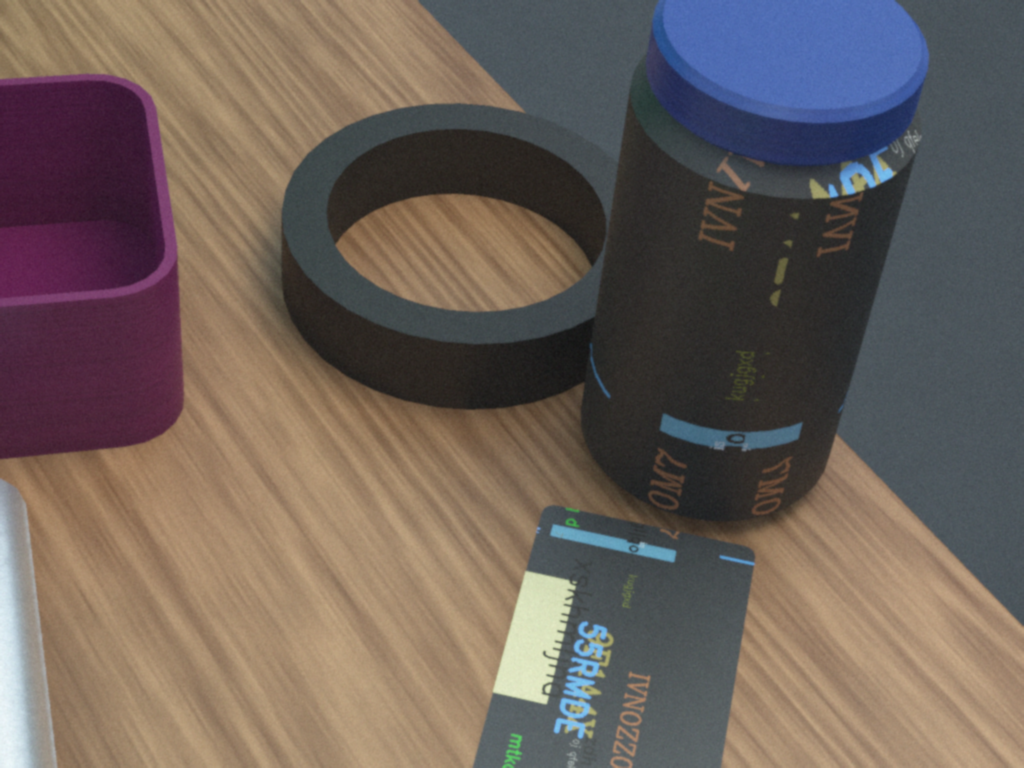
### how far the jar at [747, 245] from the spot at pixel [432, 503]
about 114 millimeters

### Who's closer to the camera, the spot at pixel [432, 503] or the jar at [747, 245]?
the jar at [747, 245]

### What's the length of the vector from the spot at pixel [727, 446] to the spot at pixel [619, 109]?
about 1239 millimeters

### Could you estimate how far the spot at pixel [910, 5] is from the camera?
about 1835 millimeters

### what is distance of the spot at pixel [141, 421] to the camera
about 498 millimeters

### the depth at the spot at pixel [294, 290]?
about 529 millimeters

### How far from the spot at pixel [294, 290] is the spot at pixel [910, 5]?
about 1411 millimeters

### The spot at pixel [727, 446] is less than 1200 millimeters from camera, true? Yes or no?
yes

